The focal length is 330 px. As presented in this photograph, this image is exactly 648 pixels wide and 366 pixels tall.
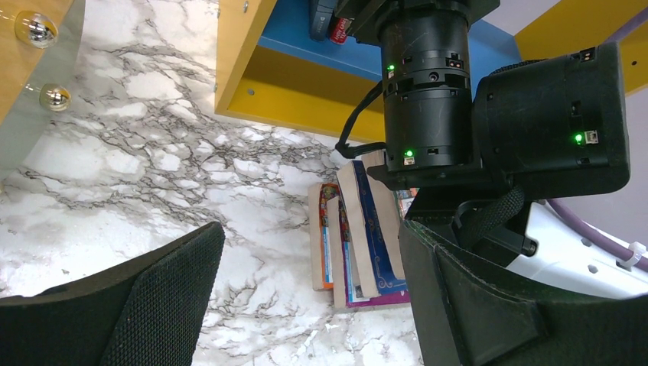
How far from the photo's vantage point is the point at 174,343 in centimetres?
10.1

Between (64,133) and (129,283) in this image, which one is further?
(64,133)

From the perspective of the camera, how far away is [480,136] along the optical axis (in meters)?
0.178

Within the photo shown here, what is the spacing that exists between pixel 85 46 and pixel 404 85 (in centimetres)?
36.7

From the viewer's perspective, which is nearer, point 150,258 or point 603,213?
point 150,258

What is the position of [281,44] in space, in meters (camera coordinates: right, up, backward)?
(-0.041, 0.134, -0.322)

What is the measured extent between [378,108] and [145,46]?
344mm

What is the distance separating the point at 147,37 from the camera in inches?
16.18

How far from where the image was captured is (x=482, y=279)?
8.1 centimetres

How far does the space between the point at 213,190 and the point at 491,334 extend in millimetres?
354

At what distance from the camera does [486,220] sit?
0.659 feet

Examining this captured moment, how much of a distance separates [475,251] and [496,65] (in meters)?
0.438

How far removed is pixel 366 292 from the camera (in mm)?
341

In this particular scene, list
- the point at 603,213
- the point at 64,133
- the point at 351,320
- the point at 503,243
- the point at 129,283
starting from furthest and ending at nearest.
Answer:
the point at 603,213 → the point at 351,320 → the point at 64,133 → the point at 503,243 → the point at 129,283

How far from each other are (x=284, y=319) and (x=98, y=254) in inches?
7.75

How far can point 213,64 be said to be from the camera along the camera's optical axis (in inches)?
17.46

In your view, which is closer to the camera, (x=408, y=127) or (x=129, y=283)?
(x=129, y=283)

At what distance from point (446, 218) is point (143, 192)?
11.79 inches

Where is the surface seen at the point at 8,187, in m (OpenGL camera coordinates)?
(-0.281, -0.004, -0.294)

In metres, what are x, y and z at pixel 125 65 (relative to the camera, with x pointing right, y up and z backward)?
(-0.231, 0.137, -0.385)

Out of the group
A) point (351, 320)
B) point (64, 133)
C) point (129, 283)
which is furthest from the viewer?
point (351, 320)

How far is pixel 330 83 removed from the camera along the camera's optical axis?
0.518m

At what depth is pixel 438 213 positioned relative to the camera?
0.705 feet
